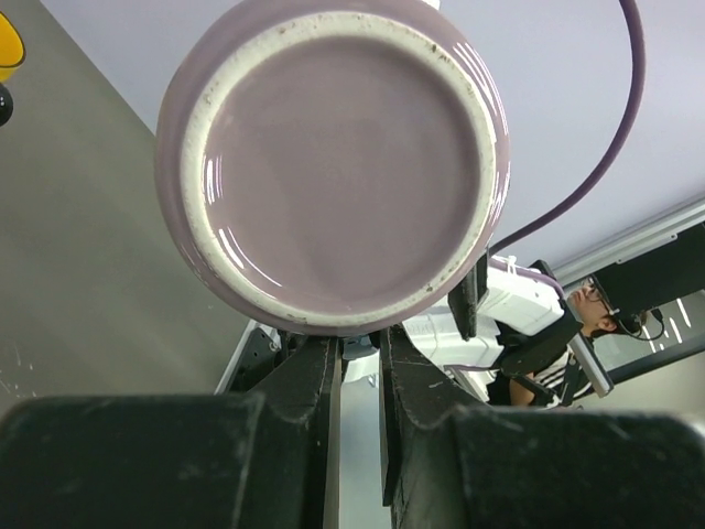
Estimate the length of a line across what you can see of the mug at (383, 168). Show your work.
True span ≈ 8.1 cm
Endpoints: (155, 168), (509, 168)
Apparent span = 509 − 155 = 354 px
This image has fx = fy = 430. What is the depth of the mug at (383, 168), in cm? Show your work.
Distance from the camera = focal length × true span ÷ apparent span = 430 × 8.1 ÷ 354 = 9.8 cm
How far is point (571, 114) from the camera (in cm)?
64.8
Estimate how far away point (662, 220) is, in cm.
72.6
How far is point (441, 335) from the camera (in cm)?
50.3
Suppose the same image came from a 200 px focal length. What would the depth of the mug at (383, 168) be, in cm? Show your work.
Distance from the camera = focal length × true span ÷ apparent span = 200 × 8.1 ÷ 354 = 4.6 cm
